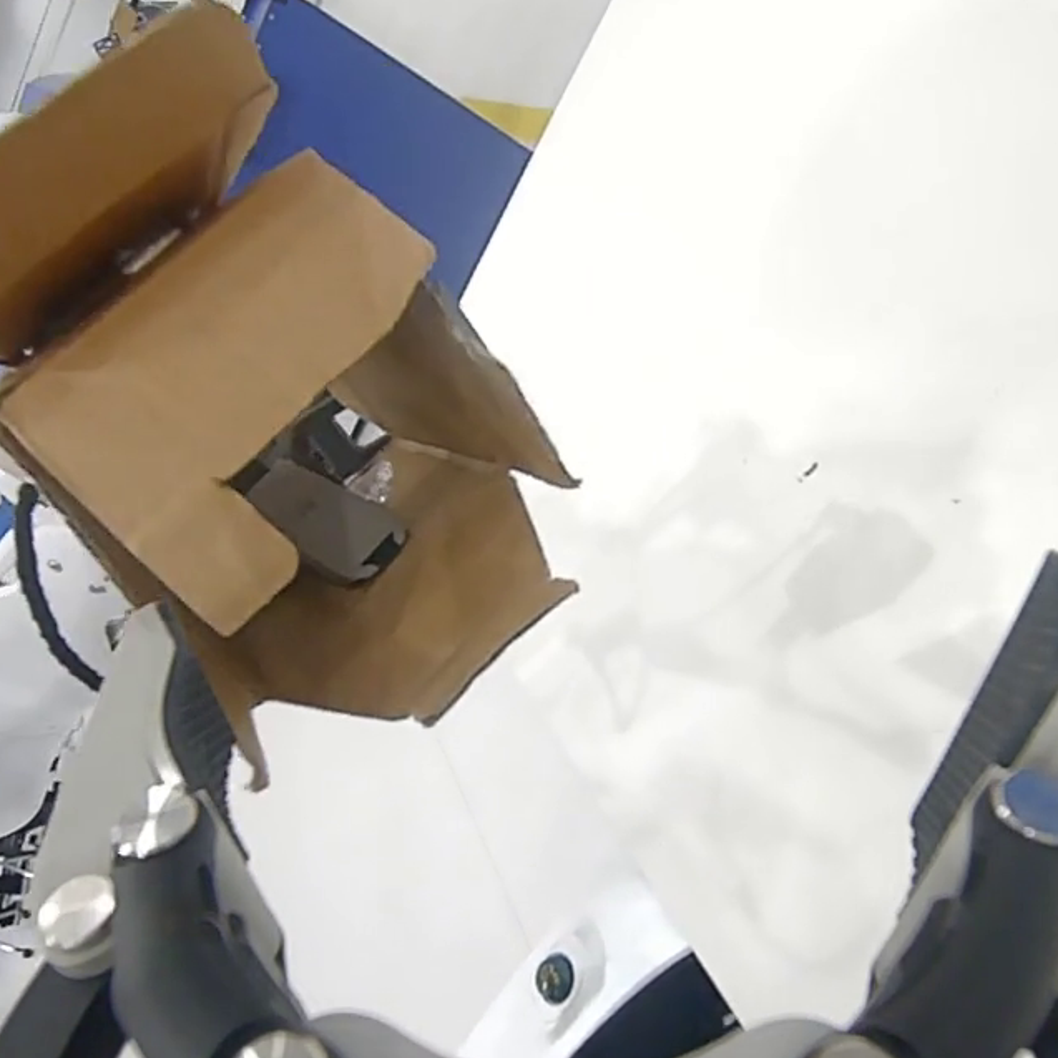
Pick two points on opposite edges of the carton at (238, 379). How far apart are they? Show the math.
True size ≈ 13.3 cm
Edge pixels: (30, 116), (474, 676)
Apparent size = √((474 − 30)² + (676 − 116)²) = 715 px
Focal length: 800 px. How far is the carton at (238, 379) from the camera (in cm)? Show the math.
Depth = focal length × true size / apparent size = 800 × 13.3 / 715 = 14.9 cm
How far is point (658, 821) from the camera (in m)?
0.39
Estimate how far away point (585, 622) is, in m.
0.48
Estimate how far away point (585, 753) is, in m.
0.45
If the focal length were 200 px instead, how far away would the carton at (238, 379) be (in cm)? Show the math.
Depth = focal length × true size / apparent size = 200 × 13.3 / 715 = 3.7 cm
